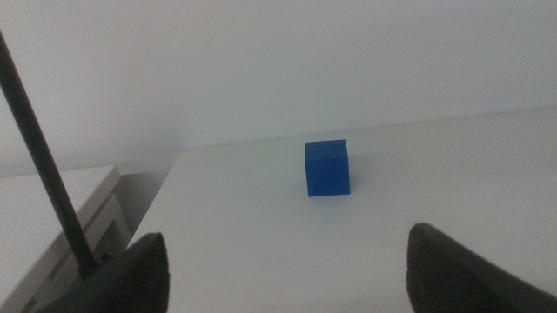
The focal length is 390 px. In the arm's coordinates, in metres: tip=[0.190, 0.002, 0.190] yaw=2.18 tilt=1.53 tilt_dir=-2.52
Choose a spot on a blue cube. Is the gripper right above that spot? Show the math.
Blue cube: at (328, 168)
Going straight down, the gripper lands: below the picture
Offset right in the picture: about 0.037 m
Offset up in the picture: about 0.313 m
Picture right, in the arm's axes = (cos(yaw), sin(yaw)) = (cos(2.18), sin(2.18)) = (-0.572, 0.820)
Picture up, in the arm's axes = (-sin(yaw), cos(yaw)) = (-0.820, -0.572)
Move = offset right * picture right + offset up * picture up = 0.037 * (-0.572, 0.820) + 0.313 * (-0.820, -0.572) = (-0.278, -0.149) m
Goal = tip + move = (0.190, 0.002) + (-0.278, -0.149) = (-0.088, -0.147) m
Distance to move = sqrt((-0.278)^2 + (-0.149)^2) = 0.315 m
Lined up (within 0.02 m)? 0.315 >= 0.02, so no
